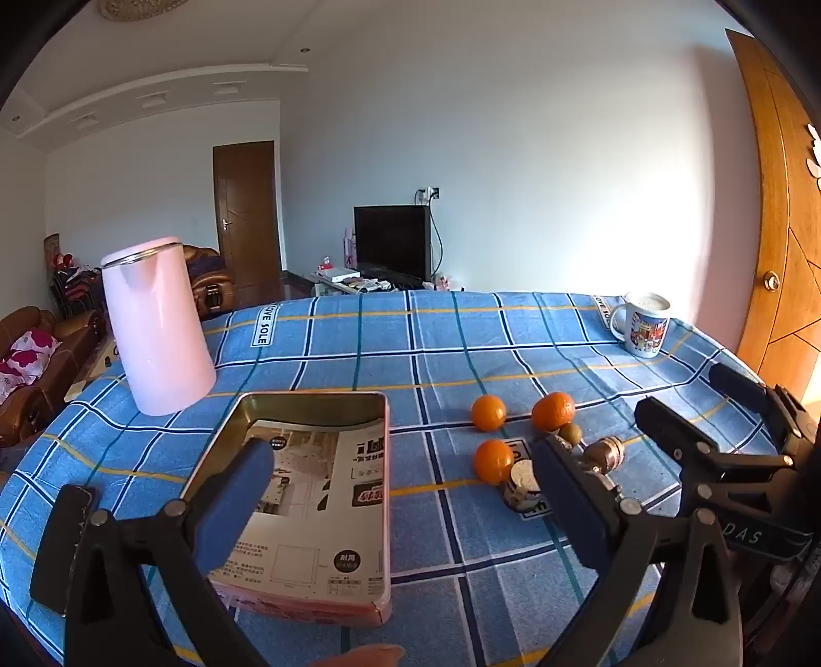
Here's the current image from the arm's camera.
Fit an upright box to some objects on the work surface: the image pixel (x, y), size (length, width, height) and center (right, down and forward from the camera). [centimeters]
orange fruit: [493, 460]; [3.1, 3.0, 2.8]; [6.9, 11.0, 23.8] cm

